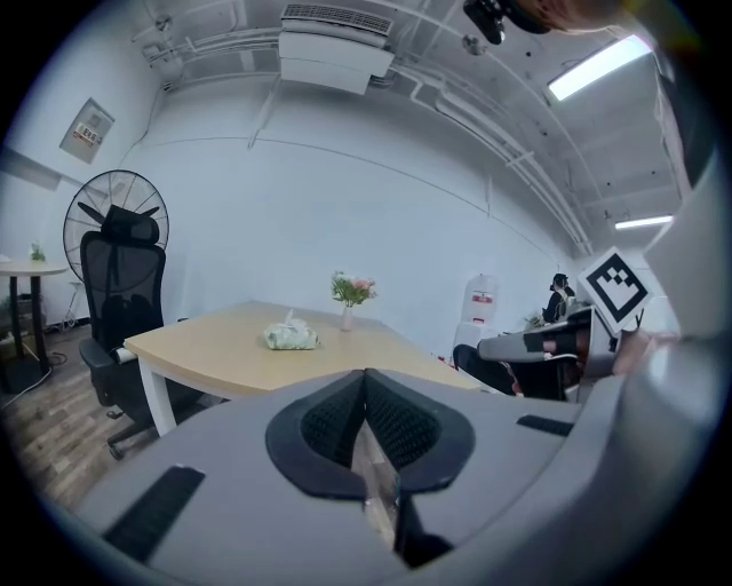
Tell me whether the spot at (208, 355) is closer to the camera than the spot at (244, 207). Reply YES or NO.
Answer:
YES
Tell me whether the spot at (288, 255) is closer to the camera than the spot at (227, 389). Reply YES or NO.
Answer:
NO
Tell me whether the spot at (277, 157) is closer to the camera than the spot at (487, 324). Reply YES or NO.
Answer:
YES
From the camera, how far is the spot at (249, 176)?
Answer:
43.5 in
